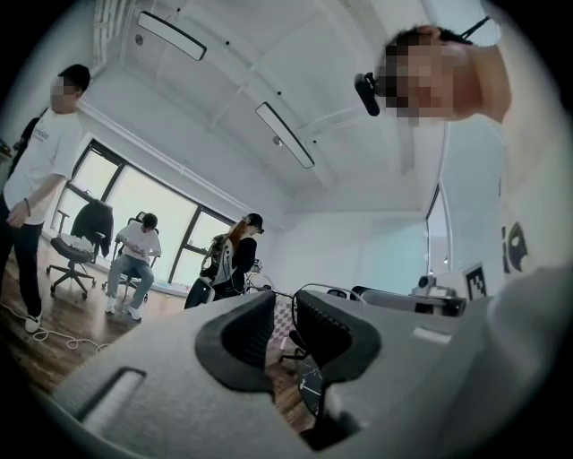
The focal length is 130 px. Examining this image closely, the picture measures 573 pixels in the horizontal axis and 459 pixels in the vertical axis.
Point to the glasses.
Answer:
(322, 284)

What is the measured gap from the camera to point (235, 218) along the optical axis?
3201 millimetres

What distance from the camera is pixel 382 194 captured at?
8.524ft

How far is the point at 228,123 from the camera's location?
90.20 inches

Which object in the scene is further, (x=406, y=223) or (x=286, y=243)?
(x=286, y=243)

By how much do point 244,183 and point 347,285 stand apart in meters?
3.17

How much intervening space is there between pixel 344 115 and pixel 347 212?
6.623ft

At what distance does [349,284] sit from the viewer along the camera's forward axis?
2.38 meters

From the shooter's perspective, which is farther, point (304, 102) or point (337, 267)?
point (337, 267)

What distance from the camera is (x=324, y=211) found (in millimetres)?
3331

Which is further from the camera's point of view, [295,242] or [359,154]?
[295,242]

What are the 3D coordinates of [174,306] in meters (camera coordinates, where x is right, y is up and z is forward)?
(-2.220, -1.552, 1.967)

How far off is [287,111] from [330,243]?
2.76 meters

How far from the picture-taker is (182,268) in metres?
2.44

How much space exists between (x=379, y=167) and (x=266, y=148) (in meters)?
2.52

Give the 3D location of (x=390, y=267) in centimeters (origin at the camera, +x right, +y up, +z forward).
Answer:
(192.1, -75.2, 210.1)

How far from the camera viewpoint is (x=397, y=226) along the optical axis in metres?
2.30

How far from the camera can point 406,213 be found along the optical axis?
89.15 inches
